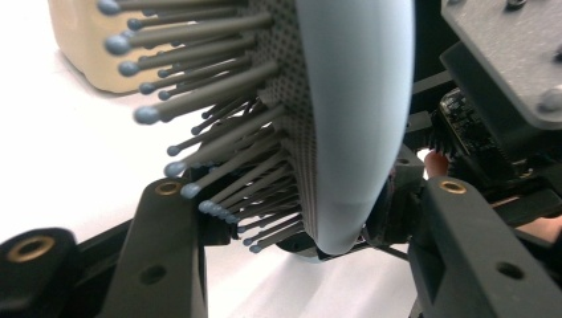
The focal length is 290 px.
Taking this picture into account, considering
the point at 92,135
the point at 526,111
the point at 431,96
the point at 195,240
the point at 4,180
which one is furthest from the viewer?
the point at 92,135

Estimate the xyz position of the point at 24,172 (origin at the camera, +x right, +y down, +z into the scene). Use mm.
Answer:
(-167, 9, 185)

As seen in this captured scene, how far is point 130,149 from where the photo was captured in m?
0.226

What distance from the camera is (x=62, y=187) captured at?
18.9 centimetres

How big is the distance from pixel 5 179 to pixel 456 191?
0.793 feet

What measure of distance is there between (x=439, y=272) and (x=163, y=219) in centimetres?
7.1

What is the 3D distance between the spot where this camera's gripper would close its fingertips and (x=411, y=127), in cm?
6.9

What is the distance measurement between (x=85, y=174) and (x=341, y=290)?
211 mm

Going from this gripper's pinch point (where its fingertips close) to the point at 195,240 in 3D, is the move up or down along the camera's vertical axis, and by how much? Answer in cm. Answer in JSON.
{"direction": "down", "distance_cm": 2.3}

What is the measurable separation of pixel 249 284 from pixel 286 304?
0.101ft

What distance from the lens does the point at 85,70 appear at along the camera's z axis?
230 mm

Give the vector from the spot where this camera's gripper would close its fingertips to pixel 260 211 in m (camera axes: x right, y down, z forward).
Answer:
(-0.011, 0.021, -0.019)

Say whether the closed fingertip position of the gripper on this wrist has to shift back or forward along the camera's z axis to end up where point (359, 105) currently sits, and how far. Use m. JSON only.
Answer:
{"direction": "back", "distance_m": 0.057}

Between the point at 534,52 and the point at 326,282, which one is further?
the point at 326,282

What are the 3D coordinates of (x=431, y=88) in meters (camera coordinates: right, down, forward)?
(0.073, -0.035, 0.140)

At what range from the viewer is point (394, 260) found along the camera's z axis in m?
0.274

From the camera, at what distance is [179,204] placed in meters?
0.074

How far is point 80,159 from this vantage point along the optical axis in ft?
0.671

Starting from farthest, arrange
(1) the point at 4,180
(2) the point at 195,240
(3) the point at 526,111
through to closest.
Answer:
(1) the point at 4,180, (3) the point at 526,111, (2) the point at 195,240

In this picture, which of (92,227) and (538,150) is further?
(92,227)

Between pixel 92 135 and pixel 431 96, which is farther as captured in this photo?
pixel 92 135

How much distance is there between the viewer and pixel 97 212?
189 millimetres

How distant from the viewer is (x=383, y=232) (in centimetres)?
9.3

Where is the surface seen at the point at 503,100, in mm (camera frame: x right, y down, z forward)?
(79, -21, 101)

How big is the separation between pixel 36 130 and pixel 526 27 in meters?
0.277

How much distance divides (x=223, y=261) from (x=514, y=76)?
19.1cm

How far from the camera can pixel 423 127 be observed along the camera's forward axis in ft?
0.455
